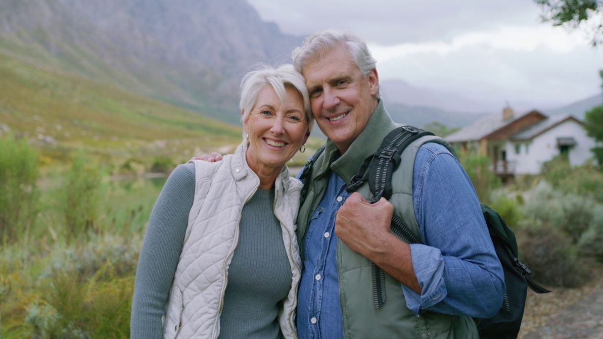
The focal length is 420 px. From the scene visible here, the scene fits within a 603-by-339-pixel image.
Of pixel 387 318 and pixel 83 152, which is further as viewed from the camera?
pixel 83 152

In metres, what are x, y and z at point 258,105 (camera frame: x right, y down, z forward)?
(-0.23, -0.34, 2.22)

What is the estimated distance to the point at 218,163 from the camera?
2191mm

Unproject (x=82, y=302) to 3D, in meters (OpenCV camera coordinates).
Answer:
(-1.71, 1.03, 3.30)

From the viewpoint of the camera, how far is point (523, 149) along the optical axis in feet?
123

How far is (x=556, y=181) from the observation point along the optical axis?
49.5 feet

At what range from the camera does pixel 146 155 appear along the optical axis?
48.0 m

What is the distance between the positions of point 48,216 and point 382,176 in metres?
7.46

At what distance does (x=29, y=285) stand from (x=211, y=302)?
10.6ft

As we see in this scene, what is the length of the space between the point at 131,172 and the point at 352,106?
2793 centimetres

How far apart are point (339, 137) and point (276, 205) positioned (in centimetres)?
49

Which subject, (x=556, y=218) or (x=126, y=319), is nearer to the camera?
(x=126, y=319)

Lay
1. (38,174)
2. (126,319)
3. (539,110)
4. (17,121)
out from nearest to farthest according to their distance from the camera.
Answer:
(126,319) → (38,174) → (539,110) → (17,121)

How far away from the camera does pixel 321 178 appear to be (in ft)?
7.72

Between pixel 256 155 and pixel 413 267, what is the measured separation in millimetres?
979

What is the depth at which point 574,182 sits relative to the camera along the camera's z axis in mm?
12496

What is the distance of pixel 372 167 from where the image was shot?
1933 mm

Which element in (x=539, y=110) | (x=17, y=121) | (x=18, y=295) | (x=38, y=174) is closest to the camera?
(x=18, y=295)

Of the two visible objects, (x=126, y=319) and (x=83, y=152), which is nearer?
(x=126, y=319)

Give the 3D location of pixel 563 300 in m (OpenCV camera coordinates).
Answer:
(4.01, 2.01, 6.51)

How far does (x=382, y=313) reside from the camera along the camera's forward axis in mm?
1804

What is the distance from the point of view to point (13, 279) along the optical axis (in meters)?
4.13

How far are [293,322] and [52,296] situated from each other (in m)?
2.14
